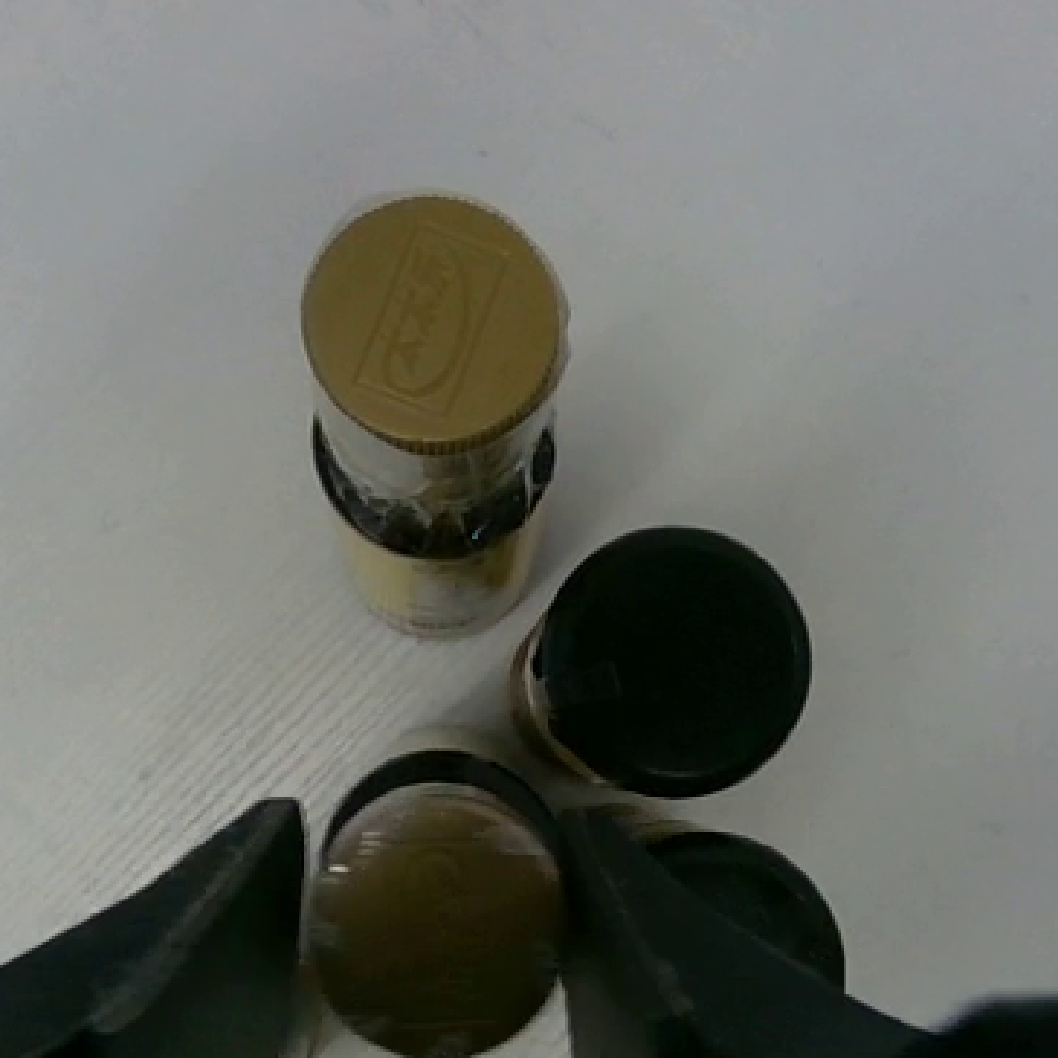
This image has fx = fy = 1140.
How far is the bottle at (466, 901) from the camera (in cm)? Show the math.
Actual size: about 2.6 cm
Opposite edges: (313, 886), (561, 911)
Apparent size = sqrt((561 - 313)^2 + (911 - 886)^2) = 249 px
Depth = focal length * actual size / apparent size = 1140 * 2.6 / 249 = 11.9 cm
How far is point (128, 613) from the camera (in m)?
0.27
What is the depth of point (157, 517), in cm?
26.8
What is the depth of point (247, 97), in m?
0.27
